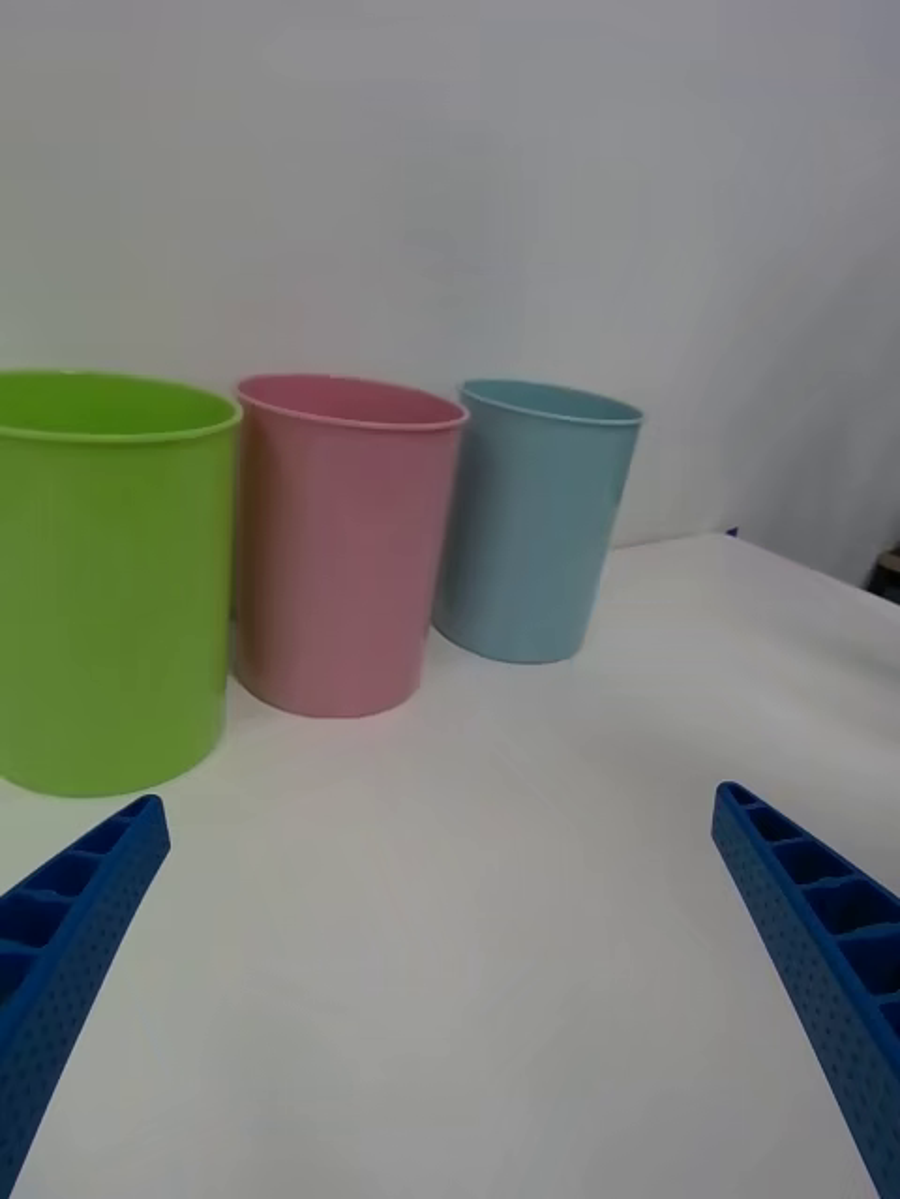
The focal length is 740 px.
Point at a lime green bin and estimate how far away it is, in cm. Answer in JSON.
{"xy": [105, 583], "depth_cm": 37.4}
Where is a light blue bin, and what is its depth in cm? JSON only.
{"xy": [537, 525], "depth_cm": 58.0}
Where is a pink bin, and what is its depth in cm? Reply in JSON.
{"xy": [340, 551], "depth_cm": 46.7}
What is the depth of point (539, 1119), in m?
0.299
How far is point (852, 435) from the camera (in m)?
1.178
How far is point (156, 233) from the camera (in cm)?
47.5
